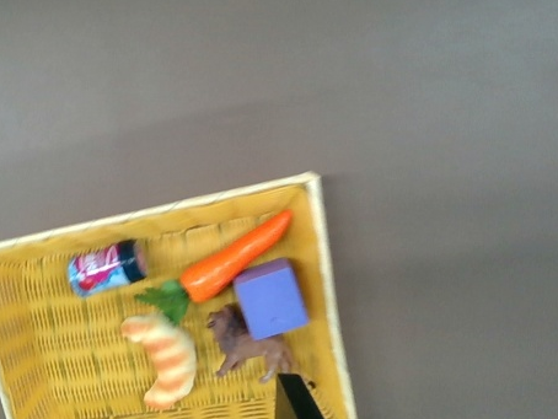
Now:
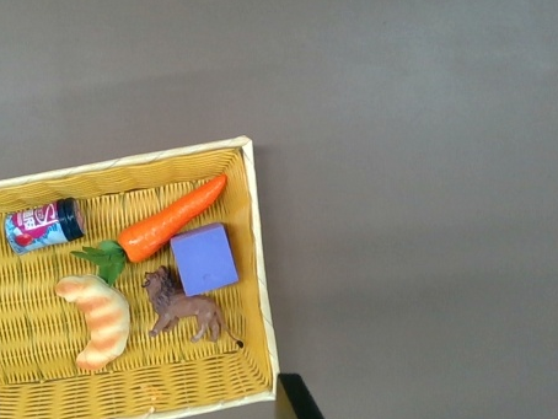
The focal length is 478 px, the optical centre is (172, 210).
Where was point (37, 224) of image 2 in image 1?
[99, 268]
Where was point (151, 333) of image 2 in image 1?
[218, 373]
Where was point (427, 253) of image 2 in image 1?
[521, 284]
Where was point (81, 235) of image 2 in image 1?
[143, 277]
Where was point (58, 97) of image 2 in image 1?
[114, 137]
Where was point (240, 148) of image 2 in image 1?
[305, 184]
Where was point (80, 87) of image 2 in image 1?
[135, 126]
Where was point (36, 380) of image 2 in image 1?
[105, 416]
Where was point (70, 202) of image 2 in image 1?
[131, 244]
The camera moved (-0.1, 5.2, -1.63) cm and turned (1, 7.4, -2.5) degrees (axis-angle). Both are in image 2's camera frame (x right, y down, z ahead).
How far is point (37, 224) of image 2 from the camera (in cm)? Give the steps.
Match in image 1: (99, 268)
Lens distortion: small
Corrected for the turn = (99, 268) rotated by (-1, -7.4, 2.5) degrees = (31, 274)
Disparity in y = 274 - 224 = 50 px
Pixels from centre = 274 - 210 = 64 px
Depth = (focal length · move down - pixels from centre · move ahead) / disparity = (478 · 5.2 - 64 · (-1.63)) / 50 = (2485.6 - (-104.32)) / 50 = 2589.92 / 50 = 51.8 cm
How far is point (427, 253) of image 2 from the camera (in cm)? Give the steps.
Match in image 1: (521, 284)
Lens distortion: small
Corrected for the turn = (521, 284) rotated by (-1, -7.4, 2.5) degrees = (432, 299)
Disparity in y = 299 - 253 = 46 px
Pixels from centre = 299 - 210 = 89 px
Depth = (focal length · move down - pixels from centre · move ahead) / disparity = (478 · 5.2 - 89 · (-1.63)) / 46 = (2485.6 - (-145.07)) / 46 = 2630.67 / 46 = 57.2 cm
